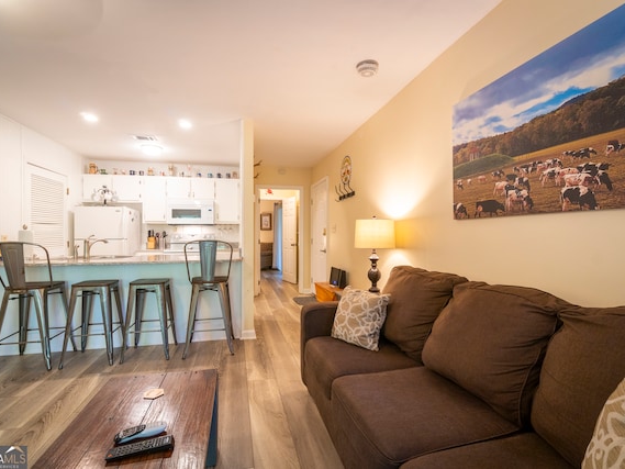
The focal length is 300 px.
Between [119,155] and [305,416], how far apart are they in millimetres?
4969

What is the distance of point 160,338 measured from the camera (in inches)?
127

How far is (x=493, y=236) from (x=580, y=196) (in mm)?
515

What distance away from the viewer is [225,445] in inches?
66.5

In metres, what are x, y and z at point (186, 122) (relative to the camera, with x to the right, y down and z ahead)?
(-1.46, -1.29, 3.48)

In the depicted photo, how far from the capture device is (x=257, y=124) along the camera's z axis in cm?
359

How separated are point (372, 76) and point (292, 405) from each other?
2592 mm

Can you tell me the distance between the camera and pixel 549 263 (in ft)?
5.04

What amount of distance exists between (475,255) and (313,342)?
3.96ft

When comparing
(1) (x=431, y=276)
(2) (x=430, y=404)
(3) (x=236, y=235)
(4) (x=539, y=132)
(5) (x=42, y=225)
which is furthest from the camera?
(3) (x=236, y=235)

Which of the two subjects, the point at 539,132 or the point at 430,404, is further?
the point at 539,132

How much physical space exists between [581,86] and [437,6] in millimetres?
896

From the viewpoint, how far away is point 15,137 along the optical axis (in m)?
3.43

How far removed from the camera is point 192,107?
3.09m

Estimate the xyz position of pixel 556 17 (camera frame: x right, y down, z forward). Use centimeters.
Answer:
(117, -105, 148)

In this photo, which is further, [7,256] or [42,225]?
[42,225]

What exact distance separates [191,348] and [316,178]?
11.9 ft

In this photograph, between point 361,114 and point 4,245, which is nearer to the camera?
point 4,245

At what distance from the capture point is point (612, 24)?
1.26m

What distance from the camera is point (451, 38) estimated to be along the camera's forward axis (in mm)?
2061

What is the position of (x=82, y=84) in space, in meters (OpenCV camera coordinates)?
(-1.97, -1.29, 2.59)

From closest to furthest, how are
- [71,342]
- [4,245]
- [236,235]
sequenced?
[4,245] < [71,342] < [236,235]

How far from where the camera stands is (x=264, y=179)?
5.70 metres
